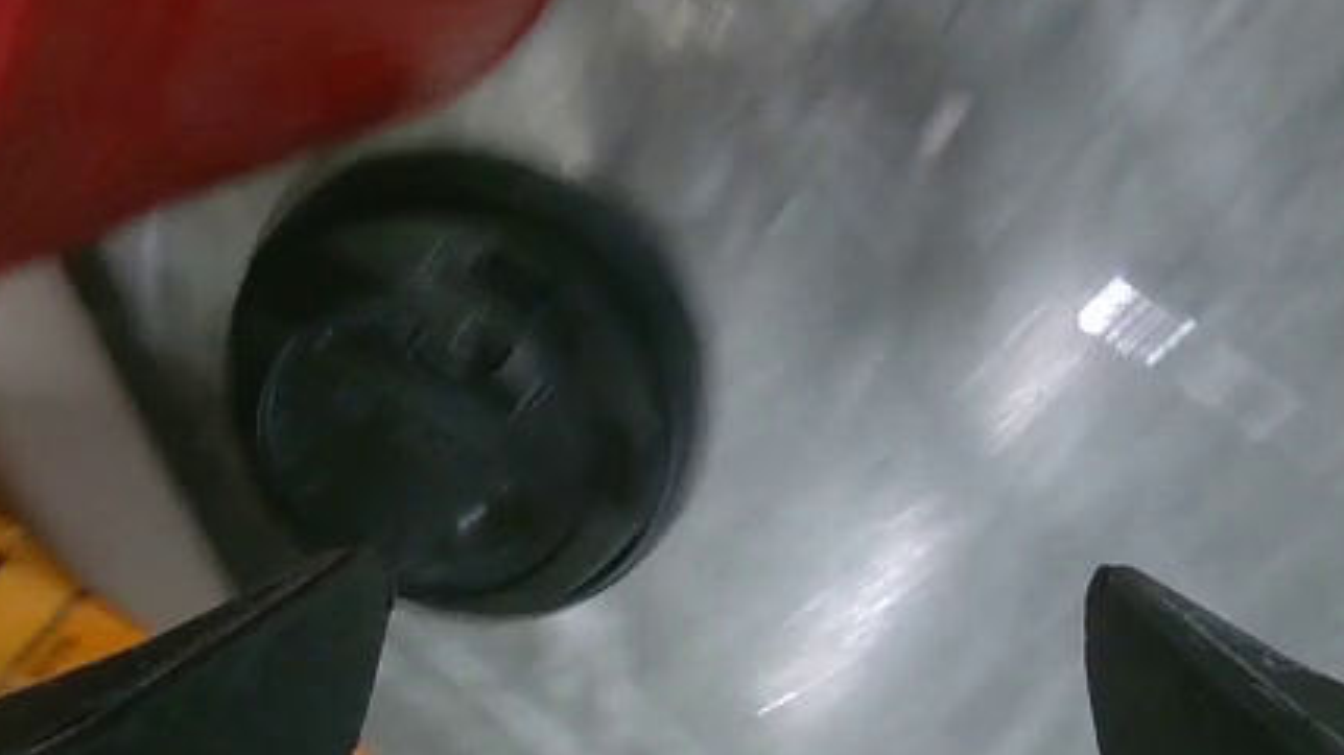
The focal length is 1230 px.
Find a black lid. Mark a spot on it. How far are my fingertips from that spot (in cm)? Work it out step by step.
Where the fingertips would meet: pixel (730, 589), depth ≈ 14.9 cm
Black lid: pixel (465, 383), depth ≈ 21.7 cm
Forward = object depth − fingertip depth = 21.7 − 14.9 = 6.8 cm
Right of the fingertips ≈ -4.9 cm
Down from the fingertips ≈ -2.8 cm
Total distance = √(forward² + right² + down²) = √(6.8² + (-4.9)² + (-2.8)²) = 8.8 cm
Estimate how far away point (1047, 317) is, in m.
0.23
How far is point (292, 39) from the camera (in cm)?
11.7
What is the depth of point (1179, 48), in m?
0.21
